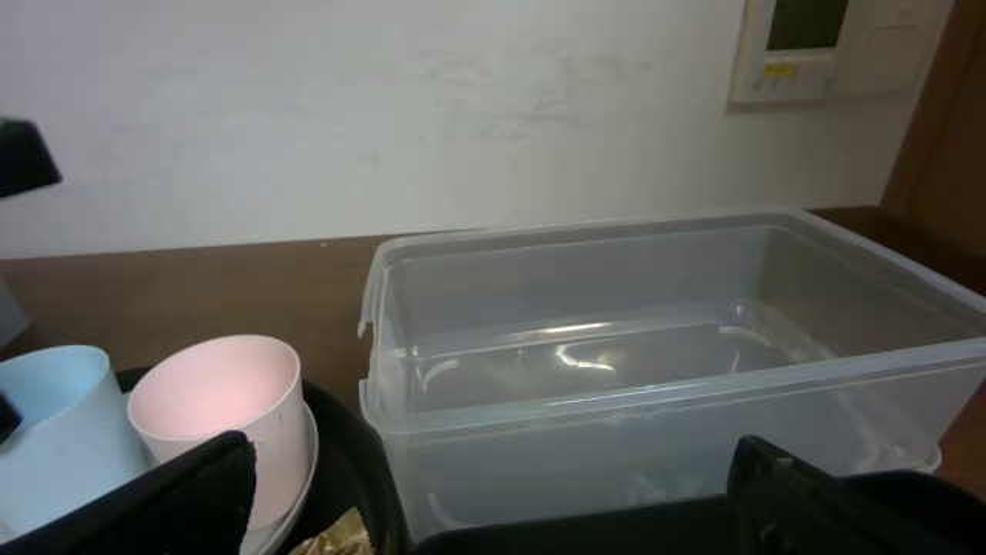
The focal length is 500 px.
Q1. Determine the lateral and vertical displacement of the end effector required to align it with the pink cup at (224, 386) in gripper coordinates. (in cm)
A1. left 14.8 centimetres, then down 9.9 centimetres

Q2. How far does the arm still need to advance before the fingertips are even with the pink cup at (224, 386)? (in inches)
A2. approximately 6.0 inches

